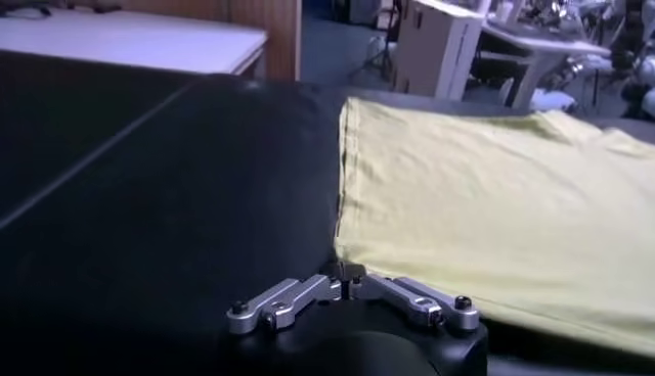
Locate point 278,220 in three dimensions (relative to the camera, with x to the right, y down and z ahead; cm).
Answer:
(-5.4, 3.4, 37.0)

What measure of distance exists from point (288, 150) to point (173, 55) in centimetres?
62.8

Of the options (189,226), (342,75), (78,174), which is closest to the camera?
(189,226)

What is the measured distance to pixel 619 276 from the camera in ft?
1.12

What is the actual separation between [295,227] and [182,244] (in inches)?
4.46

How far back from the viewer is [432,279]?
0.32 metres

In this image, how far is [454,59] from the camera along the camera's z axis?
3.978 feet

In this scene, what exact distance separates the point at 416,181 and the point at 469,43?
3.147ft

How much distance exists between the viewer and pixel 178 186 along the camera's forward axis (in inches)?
15.89

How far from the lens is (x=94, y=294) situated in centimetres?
27.3

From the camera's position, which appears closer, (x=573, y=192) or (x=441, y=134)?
(x=573, y=192)

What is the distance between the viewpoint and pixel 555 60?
1.39 metres

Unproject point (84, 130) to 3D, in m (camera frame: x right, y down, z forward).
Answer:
(-0.364, -0.088, 0.497)

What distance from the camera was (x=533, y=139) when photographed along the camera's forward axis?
61.7 centimetres

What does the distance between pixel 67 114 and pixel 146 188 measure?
0.27 m

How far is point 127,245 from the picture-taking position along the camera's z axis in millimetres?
320

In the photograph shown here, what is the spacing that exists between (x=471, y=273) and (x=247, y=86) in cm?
57.3

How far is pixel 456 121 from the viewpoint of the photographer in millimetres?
647

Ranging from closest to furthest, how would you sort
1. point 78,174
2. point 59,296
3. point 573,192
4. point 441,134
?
point 59,296 → point 78,174 → point 573,192 → point 441,134

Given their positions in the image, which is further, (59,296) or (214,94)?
(214,94)

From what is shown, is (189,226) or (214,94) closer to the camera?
(189,226)

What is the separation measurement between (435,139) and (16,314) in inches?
21.90

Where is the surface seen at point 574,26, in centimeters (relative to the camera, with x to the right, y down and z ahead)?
(176.5, -117.0, 238.4)
